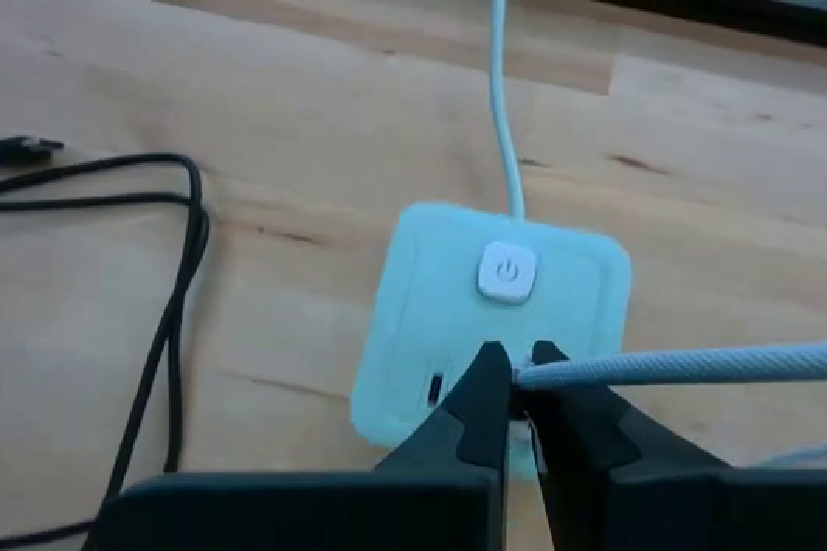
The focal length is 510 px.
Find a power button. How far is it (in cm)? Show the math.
Pixel: (506, 278)
Opposite edges: (501, 299), (512, 244)
Apparent size = √((512 - 501)² + (299 - 244)²) = 56 px
True size ≈ 1.5 cm
Distance = focal length · true size / apparent size = 510 · 1.5 / 56 = 13.7 cm
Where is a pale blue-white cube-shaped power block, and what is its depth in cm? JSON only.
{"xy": [433, 320], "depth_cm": 13.3}
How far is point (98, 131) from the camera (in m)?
0.24
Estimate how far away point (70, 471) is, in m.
0.21
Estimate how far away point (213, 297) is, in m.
0.22
